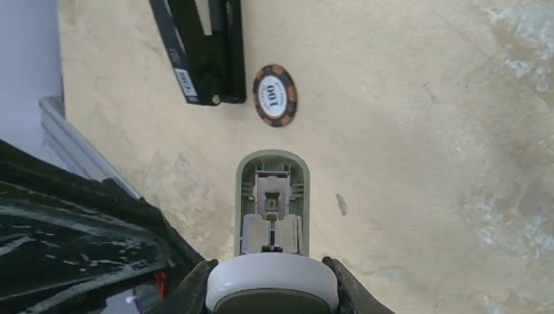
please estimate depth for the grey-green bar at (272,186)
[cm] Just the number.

18.4

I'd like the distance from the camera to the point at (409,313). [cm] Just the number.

28.1

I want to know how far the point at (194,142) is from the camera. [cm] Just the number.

41.4

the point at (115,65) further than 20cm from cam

yes

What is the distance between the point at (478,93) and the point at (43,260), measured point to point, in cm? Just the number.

18.9

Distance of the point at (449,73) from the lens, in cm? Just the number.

23.5

